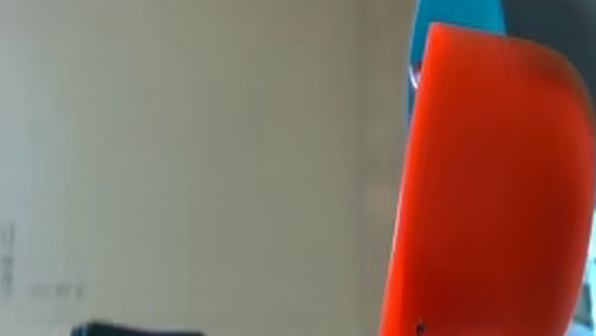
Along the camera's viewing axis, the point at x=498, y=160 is 4.0 in out.
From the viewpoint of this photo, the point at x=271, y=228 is 46.0 in away.
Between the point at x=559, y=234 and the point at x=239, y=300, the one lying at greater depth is the point at x=239, y=300.
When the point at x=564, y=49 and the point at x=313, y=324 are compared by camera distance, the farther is the point at x=313, y=324.
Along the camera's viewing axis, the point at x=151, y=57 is 43.2 in out.
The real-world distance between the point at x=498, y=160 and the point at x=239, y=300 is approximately 43.5 in.
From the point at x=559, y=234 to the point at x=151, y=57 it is 41.0 in.
